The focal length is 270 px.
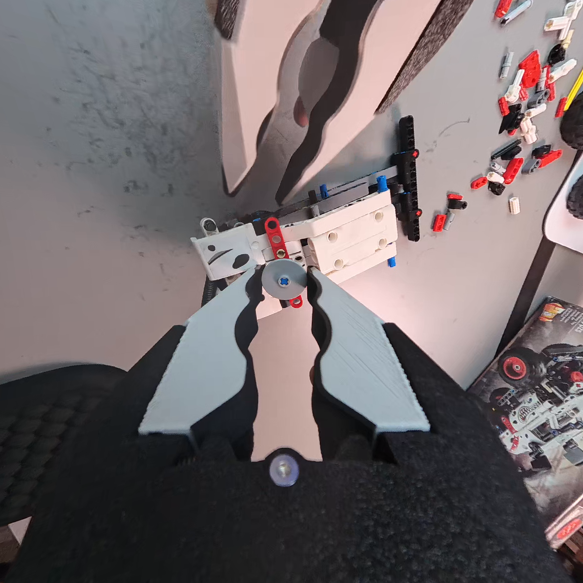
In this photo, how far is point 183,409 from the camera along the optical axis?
6.6cm

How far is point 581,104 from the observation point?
25.3cm

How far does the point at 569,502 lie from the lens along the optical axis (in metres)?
0.276

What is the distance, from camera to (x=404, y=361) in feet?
0.263

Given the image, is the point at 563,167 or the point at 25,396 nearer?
the point at 25,396

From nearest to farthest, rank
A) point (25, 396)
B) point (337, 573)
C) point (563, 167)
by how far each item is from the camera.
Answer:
point (337, 573)
point (25, 396)
point (563, 167)

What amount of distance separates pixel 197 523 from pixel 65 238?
20.8 centimetres

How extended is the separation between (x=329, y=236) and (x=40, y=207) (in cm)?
18.4

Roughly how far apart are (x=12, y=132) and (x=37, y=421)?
0.197 metres

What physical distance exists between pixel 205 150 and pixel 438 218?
0.216 metres

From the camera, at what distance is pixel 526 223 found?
308 millimetres

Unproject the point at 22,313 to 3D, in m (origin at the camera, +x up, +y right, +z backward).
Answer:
(-0.016, -0.191, -0.189)

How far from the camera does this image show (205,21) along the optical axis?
0.538ft

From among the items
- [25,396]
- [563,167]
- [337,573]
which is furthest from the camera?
[563,167]

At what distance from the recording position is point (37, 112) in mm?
155

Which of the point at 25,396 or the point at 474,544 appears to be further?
the point at 25,396

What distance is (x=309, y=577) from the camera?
3.9 centimetres

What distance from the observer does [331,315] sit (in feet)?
0.326

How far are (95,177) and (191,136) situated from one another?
0.067m

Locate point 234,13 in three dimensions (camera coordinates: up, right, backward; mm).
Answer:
(88, -18, -87)

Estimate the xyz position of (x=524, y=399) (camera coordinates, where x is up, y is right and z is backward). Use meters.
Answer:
(-0.134, 0.288, -0.337)

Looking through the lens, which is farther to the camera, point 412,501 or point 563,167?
point 563,167

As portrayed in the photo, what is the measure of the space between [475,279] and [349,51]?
292 millimetres
